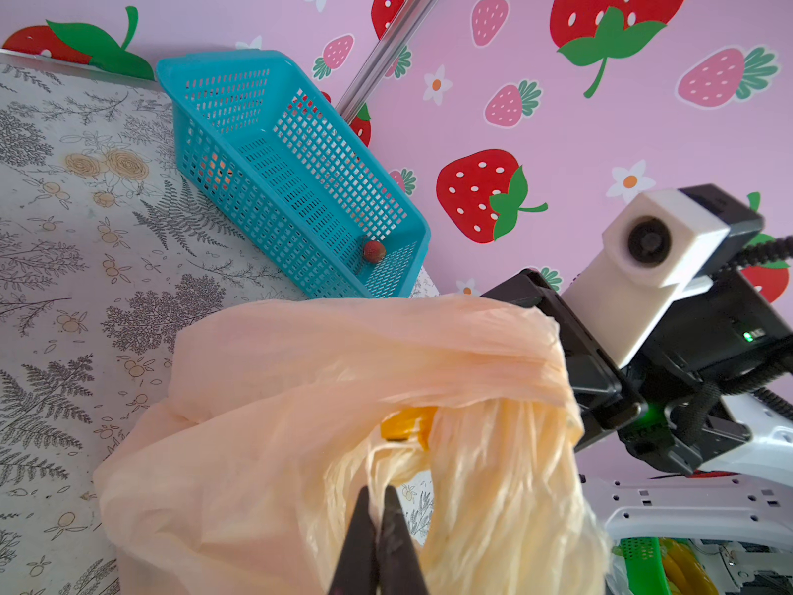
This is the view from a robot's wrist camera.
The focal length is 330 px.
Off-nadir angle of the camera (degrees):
56
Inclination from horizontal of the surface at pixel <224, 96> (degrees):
75
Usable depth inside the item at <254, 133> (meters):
0.102
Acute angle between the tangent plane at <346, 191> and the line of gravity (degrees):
13
